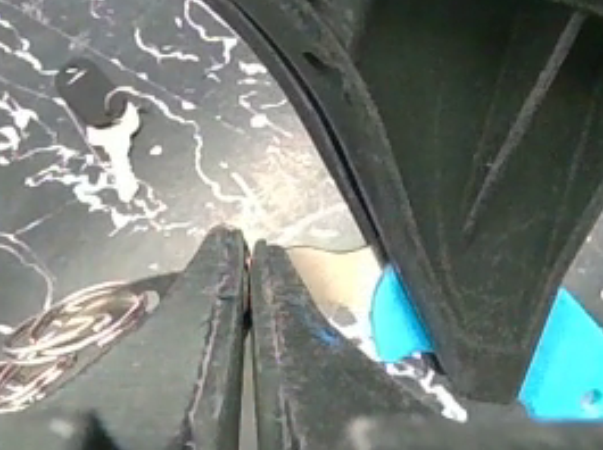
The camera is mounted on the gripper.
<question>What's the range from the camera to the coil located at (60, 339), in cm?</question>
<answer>about 36.3 cm</answer>
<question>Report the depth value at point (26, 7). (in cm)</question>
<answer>about 45.9 cm</answer>
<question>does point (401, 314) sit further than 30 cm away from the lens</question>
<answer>no</answer>
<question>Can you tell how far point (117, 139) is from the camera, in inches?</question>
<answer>about 16.2 in</answer>
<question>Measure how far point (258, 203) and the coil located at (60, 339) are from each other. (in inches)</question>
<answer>about 3.9 in</answer>
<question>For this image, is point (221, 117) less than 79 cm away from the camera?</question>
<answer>yes</answer>
